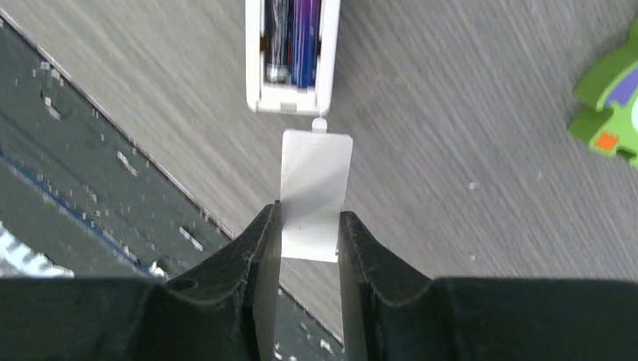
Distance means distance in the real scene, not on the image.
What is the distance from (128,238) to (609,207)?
0.882ft

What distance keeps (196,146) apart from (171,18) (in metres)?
0.061

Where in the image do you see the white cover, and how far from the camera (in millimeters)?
[316, 172], 133 millimeters

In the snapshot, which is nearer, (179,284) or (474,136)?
(179,284)

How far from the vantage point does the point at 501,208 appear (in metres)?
0.203

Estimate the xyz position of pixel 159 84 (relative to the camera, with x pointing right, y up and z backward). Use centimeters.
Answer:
(-7.5, 4.5, -17.6)

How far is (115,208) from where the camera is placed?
8.38 inches

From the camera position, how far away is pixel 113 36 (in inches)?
6.54

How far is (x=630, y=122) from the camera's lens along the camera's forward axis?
157 mm

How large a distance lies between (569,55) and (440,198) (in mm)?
87

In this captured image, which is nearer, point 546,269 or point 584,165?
point 584,165

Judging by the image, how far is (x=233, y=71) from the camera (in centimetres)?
17.2

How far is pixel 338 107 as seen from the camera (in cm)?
17.8

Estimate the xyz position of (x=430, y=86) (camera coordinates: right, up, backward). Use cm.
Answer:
(5.1, 4.3, -17.1)

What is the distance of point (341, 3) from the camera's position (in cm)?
15.6

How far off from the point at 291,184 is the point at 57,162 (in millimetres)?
144

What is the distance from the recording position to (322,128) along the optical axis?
12.5 centimetres

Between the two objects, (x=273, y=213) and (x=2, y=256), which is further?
(x=2, y=256)
